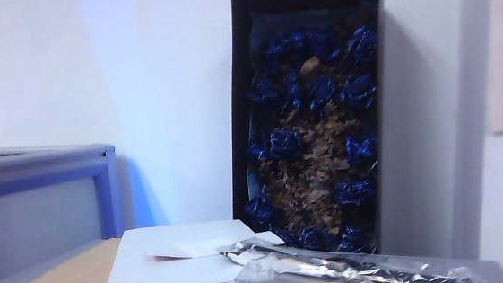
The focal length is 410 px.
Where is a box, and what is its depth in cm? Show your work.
Location: (273, 13)
Edges: (232, 117), (378, 117)
Size in the image = 378 - 232 = 146 px
Physical size ≈ 20.8 cm
Distance = focal length · physical size / size in the image = 410 · 20.8 / 146 = 58.4 cm
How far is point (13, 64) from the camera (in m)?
0.822
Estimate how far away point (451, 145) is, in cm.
64.4
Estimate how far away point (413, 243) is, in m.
0.687
